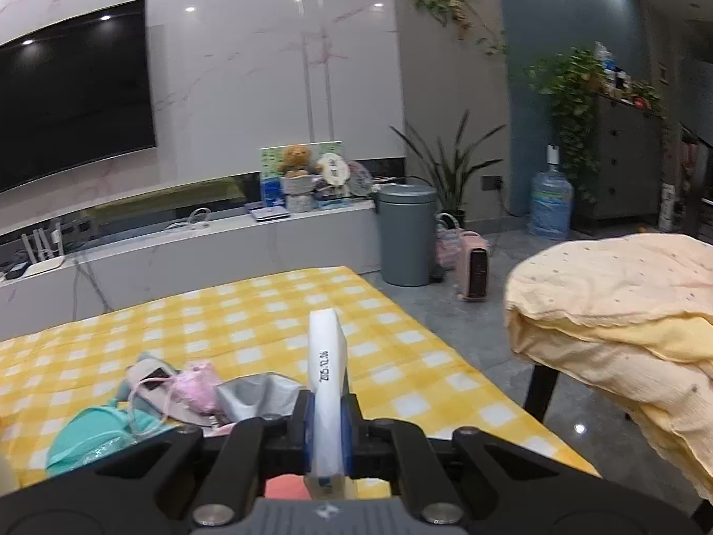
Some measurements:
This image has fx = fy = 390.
[INFO] object length the grey bin: 0.41 m
[INFO] the grey bin breadth: 0.22 m
[INFO] the grey bin distance from viewpoint: 1.44 m
